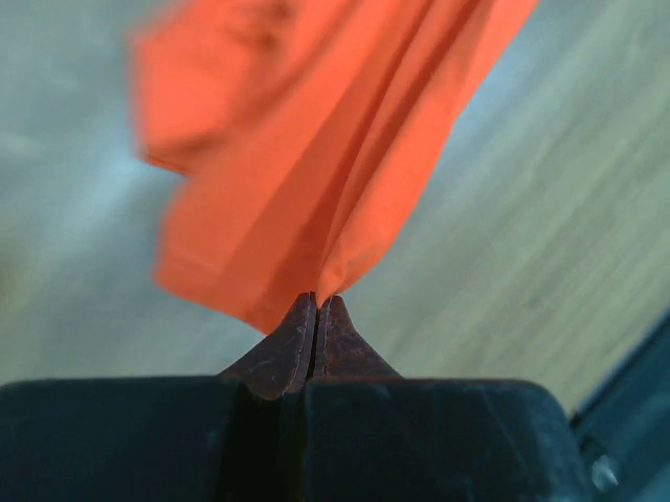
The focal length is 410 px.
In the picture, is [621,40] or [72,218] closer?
[72,218]

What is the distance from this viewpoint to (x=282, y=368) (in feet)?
0.263

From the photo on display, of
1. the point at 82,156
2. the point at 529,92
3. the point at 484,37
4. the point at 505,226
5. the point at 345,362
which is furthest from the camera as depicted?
the point at 505,226

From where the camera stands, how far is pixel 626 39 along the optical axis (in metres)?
0.239

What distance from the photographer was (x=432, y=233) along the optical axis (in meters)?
0.239

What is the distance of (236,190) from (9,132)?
94 millimetres

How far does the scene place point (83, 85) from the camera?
171 mm

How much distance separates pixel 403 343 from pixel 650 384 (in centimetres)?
23.5

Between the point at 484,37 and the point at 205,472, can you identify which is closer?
the point at 205,472

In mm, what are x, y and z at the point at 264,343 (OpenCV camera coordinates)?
(-17, 20, 95)

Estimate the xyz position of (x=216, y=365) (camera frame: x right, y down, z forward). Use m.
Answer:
(-0.067, 0.060, 0.224)

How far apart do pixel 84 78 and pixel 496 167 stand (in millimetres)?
212

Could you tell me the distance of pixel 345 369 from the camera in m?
0.079

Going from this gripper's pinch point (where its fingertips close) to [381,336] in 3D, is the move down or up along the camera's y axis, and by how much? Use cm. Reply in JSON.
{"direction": "down", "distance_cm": 3.2}

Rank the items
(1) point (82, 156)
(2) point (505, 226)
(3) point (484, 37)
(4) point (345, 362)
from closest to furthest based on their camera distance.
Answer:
(4) point (345, 362) → (1) point (82, 156) → (3) point (484, 37) → (2) point (505, 226)

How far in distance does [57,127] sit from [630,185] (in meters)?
0.331

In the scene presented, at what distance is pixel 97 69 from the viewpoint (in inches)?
6.72

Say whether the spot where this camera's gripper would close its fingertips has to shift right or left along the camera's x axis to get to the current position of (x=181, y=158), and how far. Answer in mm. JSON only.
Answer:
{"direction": "left", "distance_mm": 66}

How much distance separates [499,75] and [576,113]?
0.196ft

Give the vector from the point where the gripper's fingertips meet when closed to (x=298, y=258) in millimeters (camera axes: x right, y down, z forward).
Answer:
(-14, -15, 62)

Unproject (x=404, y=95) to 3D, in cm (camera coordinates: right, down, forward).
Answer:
(3.3, -8.0, 20.3)

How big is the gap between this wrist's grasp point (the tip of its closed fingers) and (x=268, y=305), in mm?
74

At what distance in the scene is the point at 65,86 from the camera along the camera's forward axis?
0.555 ft

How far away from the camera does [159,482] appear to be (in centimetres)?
2.8

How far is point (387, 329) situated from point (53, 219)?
0.182m

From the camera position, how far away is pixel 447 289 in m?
0.253
